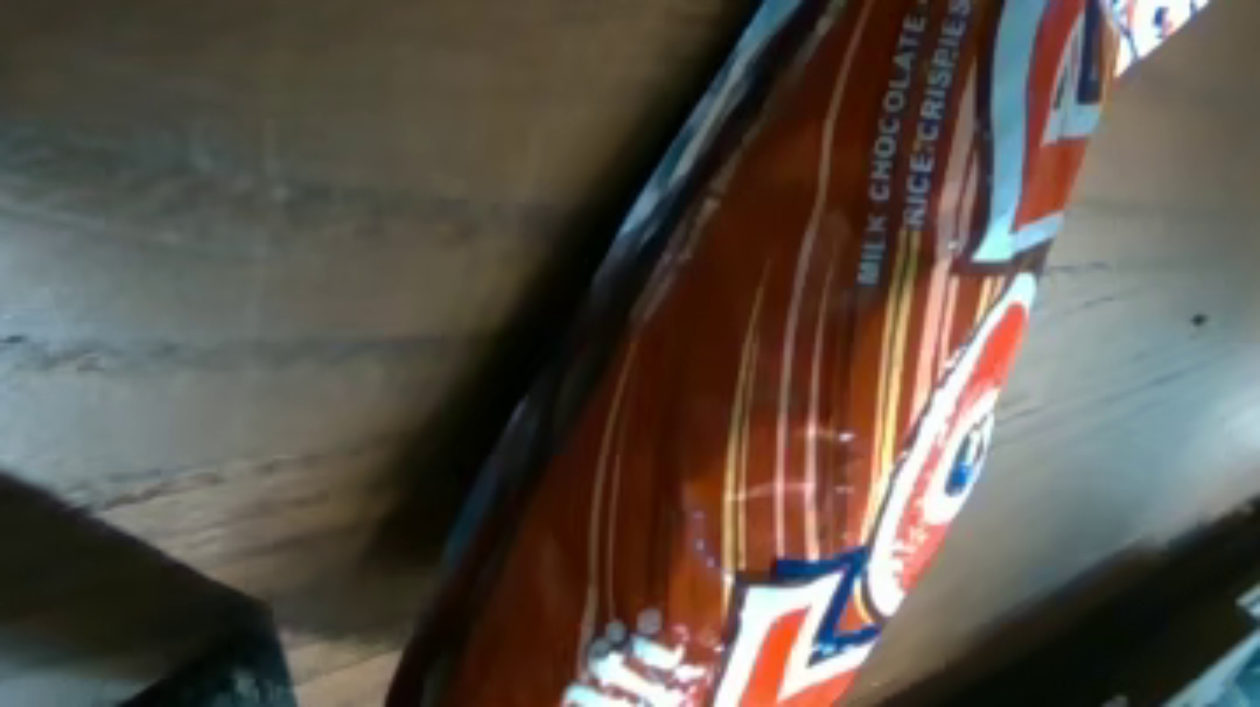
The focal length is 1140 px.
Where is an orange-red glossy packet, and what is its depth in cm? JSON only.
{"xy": [733, 470], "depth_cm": 8.5}
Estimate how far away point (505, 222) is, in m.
0.09
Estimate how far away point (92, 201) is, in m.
0.07
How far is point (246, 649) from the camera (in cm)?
8.5
